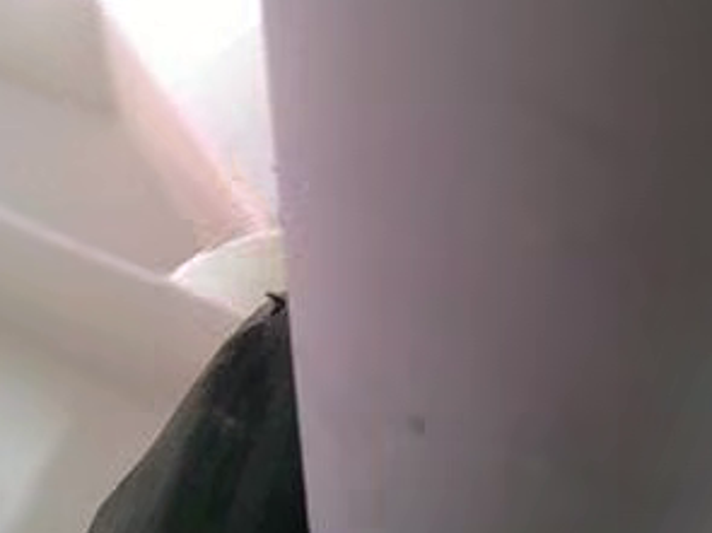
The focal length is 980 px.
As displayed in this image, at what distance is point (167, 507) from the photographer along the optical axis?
0.064 meters

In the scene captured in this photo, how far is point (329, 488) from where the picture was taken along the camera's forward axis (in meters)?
0.060

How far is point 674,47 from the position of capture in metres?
0.043

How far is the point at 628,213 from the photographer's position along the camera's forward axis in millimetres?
48

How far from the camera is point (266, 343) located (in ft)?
0.244

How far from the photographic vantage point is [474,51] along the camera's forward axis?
4.8 cm

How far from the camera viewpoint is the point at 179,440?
2.72 inches

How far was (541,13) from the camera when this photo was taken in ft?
0.147
